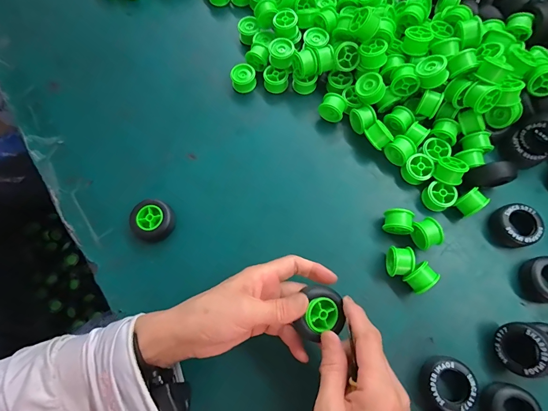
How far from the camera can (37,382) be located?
9.98 inches

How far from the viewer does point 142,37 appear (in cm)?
47.6

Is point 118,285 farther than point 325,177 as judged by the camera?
No

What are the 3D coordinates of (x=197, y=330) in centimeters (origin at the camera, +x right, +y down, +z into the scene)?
(-6.3, 10.3, 26.1)

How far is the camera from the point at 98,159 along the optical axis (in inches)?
16.33

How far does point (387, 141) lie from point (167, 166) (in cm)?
28.3

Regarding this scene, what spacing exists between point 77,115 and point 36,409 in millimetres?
353

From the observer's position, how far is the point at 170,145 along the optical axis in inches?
16.67

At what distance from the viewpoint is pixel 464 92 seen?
1.212 feet

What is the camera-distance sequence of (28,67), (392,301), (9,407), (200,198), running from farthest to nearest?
(28,67) > (200,198) > (392,301) > (9,407)

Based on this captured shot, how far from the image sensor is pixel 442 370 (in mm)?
317

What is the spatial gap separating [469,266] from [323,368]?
0.735ft

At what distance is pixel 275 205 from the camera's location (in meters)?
0.409

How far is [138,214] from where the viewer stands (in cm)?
37.0

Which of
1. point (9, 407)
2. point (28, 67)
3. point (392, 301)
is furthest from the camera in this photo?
point (28, 67)

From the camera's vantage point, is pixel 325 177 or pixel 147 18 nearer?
pixel 325 177

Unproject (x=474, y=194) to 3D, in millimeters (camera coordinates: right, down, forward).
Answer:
(230, -13, 362)

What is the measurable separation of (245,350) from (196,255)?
0.400 ft

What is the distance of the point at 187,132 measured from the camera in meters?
0.425

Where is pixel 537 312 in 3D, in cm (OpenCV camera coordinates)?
(29.5, 12.0, 35.5)

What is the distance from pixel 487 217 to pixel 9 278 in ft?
3.750

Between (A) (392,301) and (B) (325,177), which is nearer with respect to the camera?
(A) (392,301)

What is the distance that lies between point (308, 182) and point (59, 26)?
1.511 ft
